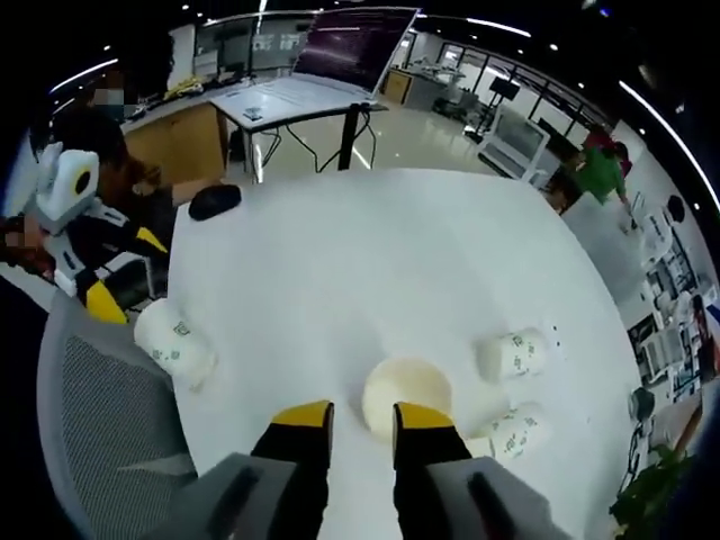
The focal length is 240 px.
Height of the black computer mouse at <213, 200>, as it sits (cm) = 2.8
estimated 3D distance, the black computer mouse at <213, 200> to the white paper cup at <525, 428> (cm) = 55.7
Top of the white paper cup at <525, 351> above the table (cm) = 6.7
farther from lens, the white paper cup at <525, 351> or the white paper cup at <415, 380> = white paper cup at <525, 351>
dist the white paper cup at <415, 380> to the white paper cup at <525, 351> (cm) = 18.3
